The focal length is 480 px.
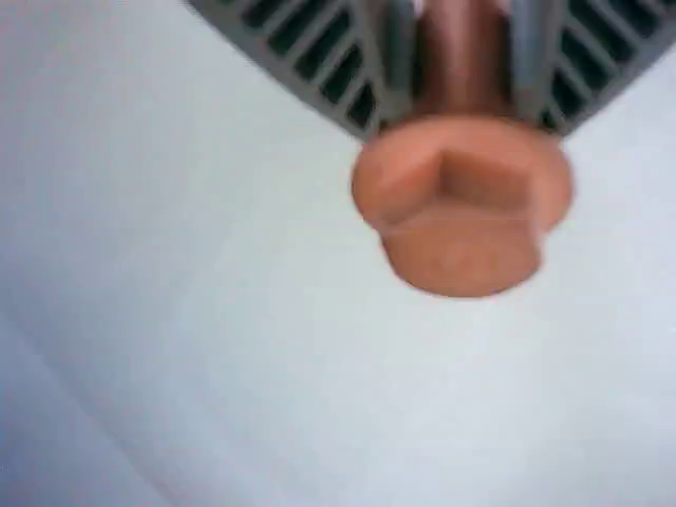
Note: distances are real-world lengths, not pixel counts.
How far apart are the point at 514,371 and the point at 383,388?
5.8 cm

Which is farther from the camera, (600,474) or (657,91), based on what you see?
(600,474)

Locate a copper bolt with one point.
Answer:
[462, 206]

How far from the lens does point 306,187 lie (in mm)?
164

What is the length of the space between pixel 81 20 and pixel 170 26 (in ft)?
0.079

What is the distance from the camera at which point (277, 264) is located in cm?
17.2

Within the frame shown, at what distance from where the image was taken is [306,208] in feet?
0.546

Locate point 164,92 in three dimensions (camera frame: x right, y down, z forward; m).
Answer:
(-0.049, -0.047, 0.146)

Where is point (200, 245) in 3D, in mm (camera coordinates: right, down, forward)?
(-43, -1, 164)

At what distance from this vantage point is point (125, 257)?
16.2 cm

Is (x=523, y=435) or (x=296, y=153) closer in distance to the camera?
(x=296, y=153)

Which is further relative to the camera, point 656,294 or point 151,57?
point 656,294

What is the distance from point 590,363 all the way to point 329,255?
0.130 metres

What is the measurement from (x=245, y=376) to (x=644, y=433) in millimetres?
195

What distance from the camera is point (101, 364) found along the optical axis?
175mm

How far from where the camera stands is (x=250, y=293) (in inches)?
6.85

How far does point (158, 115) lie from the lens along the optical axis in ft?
0.484

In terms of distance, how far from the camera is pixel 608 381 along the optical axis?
216 millimetres
